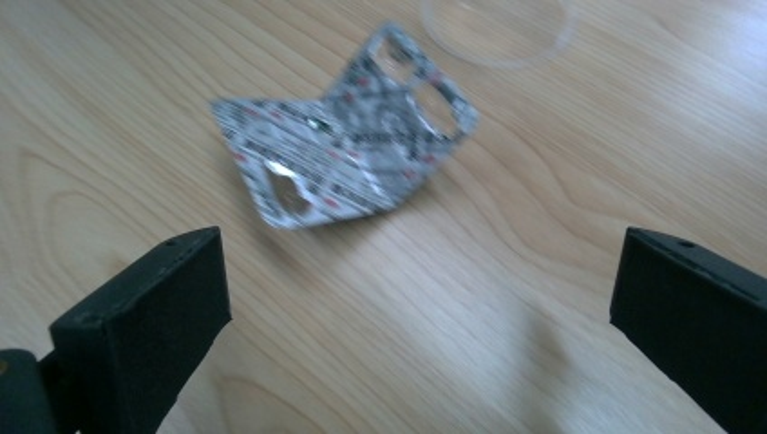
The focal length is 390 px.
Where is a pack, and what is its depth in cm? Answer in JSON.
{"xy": [350, 143], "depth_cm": 14.6}
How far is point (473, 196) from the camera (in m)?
0.14
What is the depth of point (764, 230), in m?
0.13
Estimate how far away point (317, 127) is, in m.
0.15
